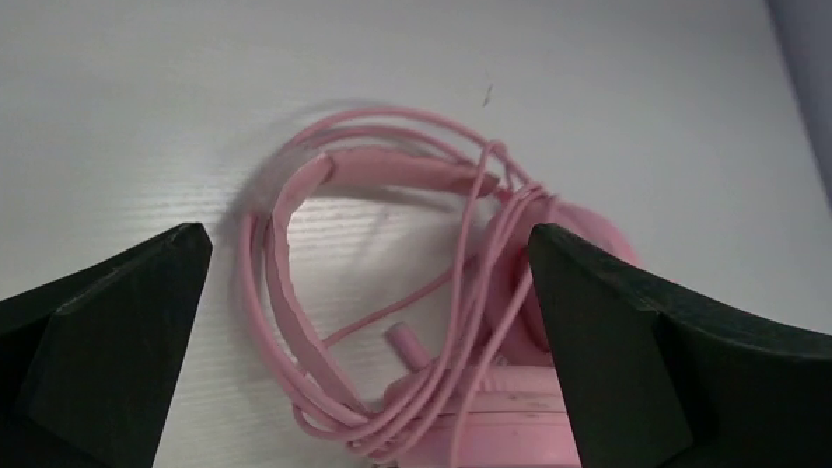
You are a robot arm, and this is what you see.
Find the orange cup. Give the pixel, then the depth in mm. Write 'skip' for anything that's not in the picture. skip
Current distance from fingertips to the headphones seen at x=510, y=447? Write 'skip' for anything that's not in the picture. 125 mm.
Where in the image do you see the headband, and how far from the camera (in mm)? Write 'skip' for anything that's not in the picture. x=286, y=279, 250 mm
